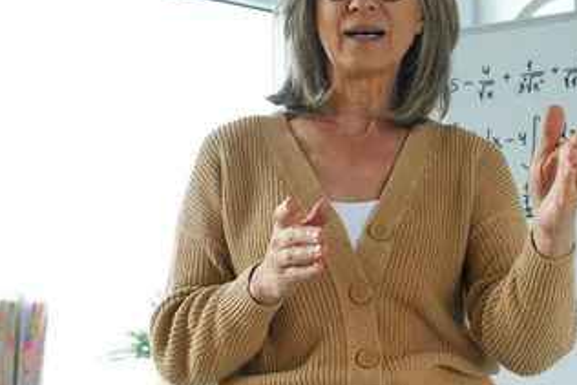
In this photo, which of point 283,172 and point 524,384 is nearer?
point 283,172

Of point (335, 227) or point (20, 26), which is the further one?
point (20, 26)

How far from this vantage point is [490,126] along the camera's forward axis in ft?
8.80

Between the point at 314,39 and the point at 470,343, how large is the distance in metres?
0.44

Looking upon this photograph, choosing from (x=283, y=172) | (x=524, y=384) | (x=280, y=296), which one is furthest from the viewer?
(x=524, y=384)

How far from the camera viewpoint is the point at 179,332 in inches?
56.1

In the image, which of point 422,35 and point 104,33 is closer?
point 422,35

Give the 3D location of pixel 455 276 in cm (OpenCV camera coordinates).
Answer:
(19, 10, 148)

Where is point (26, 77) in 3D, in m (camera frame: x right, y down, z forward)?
(-0.59, -0.26, 2.88)

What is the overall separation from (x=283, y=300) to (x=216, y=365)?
0.10 meters

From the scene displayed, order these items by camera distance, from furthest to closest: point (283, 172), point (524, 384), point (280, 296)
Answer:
point (524, 384) > point (283, 172) > point (280, 296)

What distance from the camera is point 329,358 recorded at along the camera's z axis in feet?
4.55

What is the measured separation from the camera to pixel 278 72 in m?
3.30

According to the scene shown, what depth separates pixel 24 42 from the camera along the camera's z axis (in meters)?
2.89

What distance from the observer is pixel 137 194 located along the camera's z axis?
3.01 metres

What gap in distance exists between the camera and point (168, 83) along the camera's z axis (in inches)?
122

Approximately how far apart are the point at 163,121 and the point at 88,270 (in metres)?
0.43

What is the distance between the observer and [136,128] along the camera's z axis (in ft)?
9.96

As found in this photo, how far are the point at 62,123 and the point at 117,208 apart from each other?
232 mm

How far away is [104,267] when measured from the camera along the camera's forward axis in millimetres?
2911

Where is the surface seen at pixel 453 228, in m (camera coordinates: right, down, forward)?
(0.19, 0.04, 1.49)

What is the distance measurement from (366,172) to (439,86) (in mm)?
167

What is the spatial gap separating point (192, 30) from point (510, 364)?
1.91 meters
